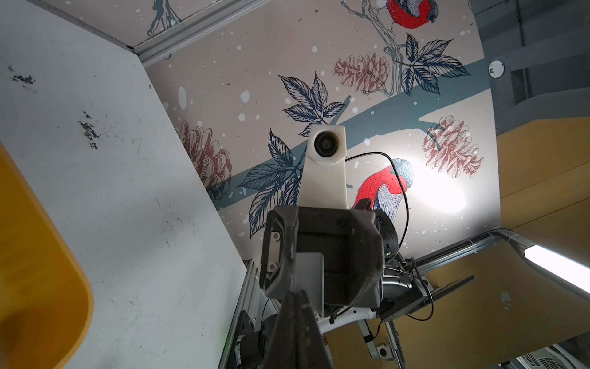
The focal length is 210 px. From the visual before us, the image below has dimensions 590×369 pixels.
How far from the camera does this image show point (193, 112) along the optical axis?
0.675m

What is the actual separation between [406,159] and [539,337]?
1.036 metres

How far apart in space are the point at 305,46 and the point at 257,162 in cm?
36.7

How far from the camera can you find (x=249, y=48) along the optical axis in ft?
2.081

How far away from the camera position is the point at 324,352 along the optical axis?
0.201ft

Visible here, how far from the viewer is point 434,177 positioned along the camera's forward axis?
70.7cm

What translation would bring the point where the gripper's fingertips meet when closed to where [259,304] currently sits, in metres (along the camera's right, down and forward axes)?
(-0.115, 0.348, 0.619)

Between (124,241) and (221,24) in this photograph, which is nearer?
(124,241)

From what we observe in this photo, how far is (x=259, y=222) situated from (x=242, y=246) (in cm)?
11.8

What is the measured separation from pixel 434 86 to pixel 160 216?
814 millimetres

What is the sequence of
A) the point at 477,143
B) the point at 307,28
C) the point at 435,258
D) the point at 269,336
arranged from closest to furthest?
the point at 269,336, the point at 307,28, the point at 477,143, the point at 435,258

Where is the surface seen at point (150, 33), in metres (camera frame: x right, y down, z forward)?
(-0.404, -0.386, 0.587)

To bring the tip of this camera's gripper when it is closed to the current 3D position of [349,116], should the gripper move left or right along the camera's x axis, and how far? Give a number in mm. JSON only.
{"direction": "right", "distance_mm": 177}

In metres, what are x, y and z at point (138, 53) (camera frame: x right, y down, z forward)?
(-0.461, -0.350, 0.617)

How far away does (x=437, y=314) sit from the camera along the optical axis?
903 millimetres

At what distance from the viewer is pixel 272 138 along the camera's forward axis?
0.682 metres

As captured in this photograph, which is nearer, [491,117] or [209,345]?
[209,345]

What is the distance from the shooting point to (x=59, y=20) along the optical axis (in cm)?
38.3

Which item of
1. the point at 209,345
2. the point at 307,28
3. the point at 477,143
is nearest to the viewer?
the point at 209,345

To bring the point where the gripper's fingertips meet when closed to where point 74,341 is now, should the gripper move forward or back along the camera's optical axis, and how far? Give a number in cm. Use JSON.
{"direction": "forward", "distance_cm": 9.6}

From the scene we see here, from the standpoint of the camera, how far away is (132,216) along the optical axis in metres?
0.374

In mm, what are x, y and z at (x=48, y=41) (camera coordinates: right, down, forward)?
(-413, -217, 348)

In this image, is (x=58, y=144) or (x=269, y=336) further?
(x=269, y=336)

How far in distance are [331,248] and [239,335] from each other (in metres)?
0.499

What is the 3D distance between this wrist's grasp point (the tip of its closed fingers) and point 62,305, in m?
0.266

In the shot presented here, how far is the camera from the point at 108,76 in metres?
0.448

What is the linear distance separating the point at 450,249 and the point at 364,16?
0.811 m
